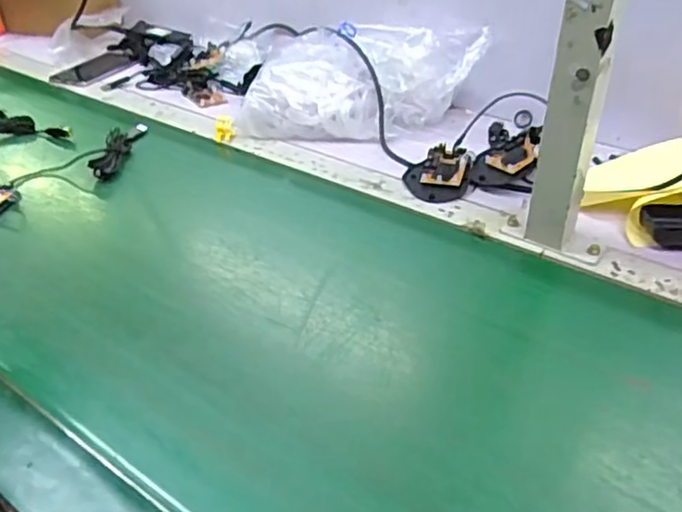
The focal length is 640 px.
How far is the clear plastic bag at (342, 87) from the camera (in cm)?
84.7
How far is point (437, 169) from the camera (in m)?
0.71
